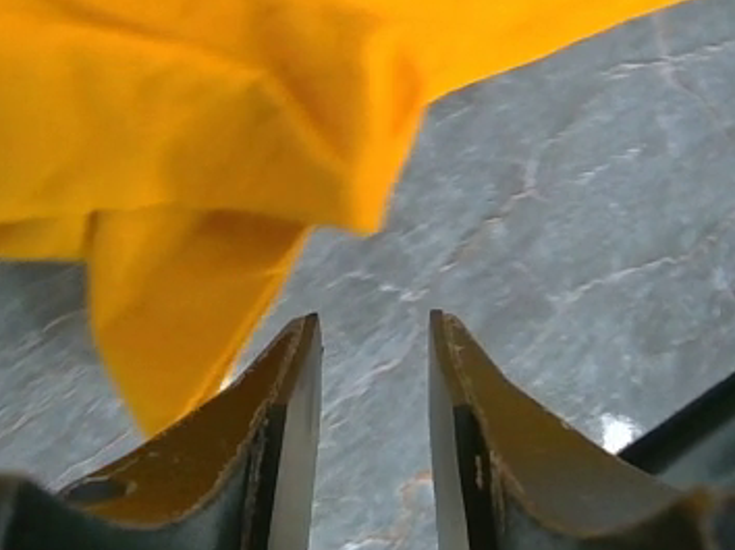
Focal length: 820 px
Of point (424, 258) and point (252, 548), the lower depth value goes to point (252, 548).
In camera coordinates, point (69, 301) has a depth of 18 centimeters.
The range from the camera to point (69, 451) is 19 centimeters.
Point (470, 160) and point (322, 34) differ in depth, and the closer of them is point (322, 34).
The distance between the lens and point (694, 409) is 33 centimeters.
